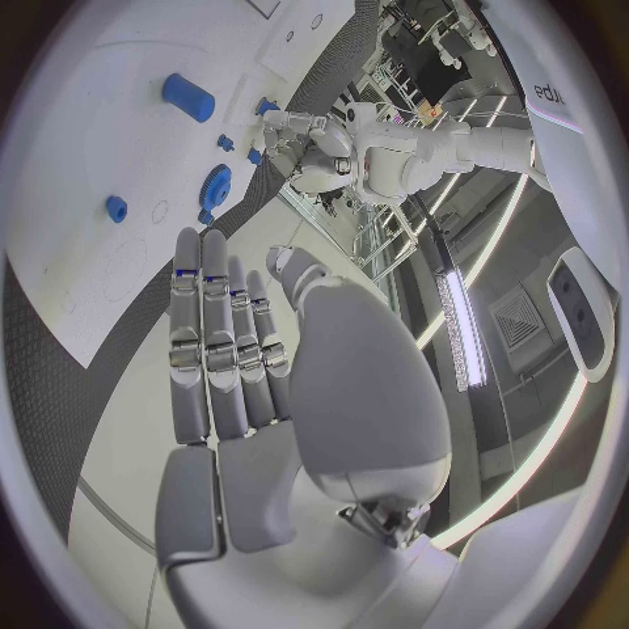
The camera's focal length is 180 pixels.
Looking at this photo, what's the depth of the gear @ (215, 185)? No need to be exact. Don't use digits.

Twenty-one centimetres

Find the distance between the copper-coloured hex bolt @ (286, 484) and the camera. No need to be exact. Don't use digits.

No copper-coloured hex bolt in view

